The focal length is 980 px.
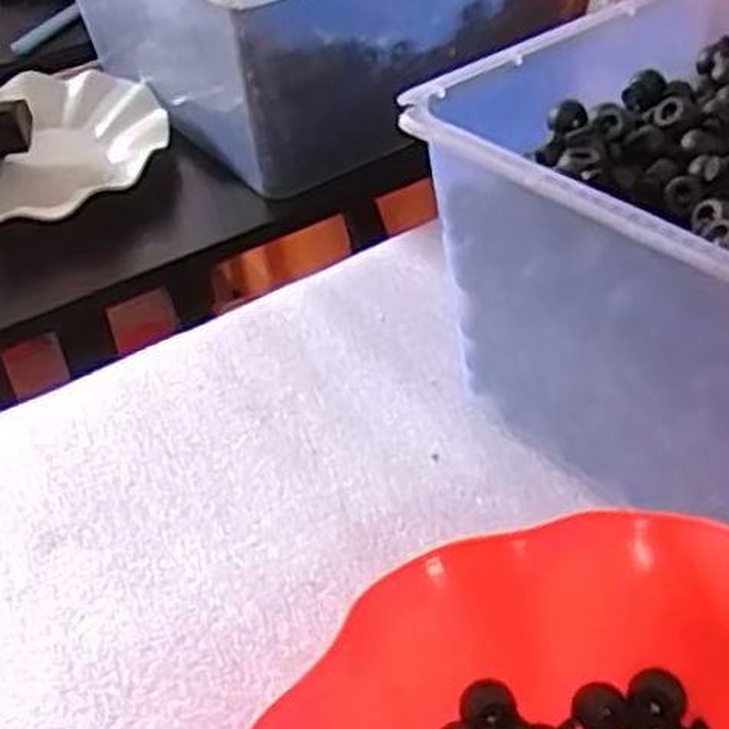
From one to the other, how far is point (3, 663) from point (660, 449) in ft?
0.837

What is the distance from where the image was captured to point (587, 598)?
1.062ft

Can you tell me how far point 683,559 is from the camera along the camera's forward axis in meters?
0.319

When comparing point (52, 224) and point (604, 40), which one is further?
point (52, 224)

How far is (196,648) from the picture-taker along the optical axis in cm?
37.0

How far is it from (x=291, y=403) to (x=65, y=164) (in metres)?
0.280

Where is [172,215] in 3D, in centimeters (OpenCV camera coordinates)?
(-11.8, -9.2, 59.5)

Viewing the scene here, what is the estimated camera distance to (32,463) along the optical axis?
43.5cm

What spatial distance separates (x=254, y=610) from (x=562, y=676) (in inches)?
4.68

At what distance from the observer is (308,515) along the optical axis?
412mm

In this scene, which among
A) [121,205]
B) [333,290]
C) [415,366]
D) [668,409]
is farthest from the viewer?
[121,205]

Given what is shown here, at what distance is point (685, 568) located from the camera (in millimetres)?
319

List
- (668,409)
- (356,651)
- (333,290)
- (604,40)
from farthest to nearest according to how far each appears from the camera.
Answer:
(333,290) > (604,40) > (668,409) > (356,651)

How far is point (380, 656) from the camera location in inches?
11.87

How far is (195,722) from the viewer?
35.0cm

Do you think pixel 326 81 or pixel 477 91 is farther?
pixel 326 81

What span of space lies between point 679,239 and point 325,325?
23.7 centimetres

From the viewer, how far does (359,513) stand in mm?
411

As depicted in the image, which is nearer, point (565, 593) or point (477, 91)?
point (565, 593)

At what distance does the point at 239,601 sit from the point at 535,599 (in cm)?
12.0

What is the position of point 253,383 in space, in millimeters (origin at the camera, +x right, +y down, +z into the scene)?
(-53, 9, 469)

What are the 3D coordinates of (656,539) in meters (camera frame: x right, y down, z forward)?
(0.093, 0.055, 0.321)

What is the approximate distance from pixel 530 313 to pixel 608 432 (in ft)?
0.181
